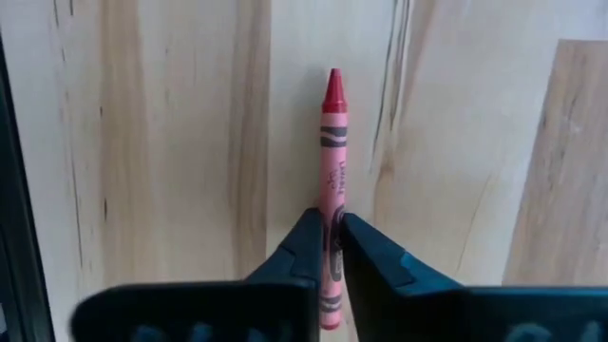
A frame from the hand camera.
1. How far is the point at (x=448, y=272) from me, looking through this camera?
110 mm
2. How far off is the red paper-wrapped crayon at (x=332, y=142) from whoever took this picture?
92 mm
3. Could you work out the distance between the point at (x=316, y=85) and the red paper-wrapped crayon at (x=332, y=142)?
20 mm
